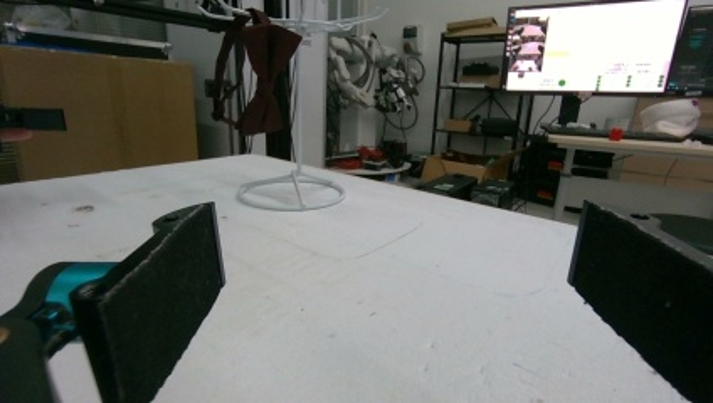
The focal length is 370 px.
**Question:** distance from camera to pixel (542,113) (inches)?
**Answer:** Roughly 116.2 in.

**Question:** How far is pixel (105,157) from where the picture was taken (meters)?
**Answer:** Roughly 1.762 m.

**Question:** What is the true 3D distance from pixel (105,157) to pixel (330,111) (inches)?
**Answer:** Roughly 73.8 in.

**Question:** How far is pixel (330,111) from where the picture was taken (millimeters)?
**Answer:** Roughly 3245 mm.

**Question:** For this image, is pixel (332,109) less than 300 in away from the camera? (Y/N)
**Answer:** Y.

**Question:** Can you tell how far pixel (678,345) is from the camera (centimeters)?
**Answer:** Roughly 6.3 cm.

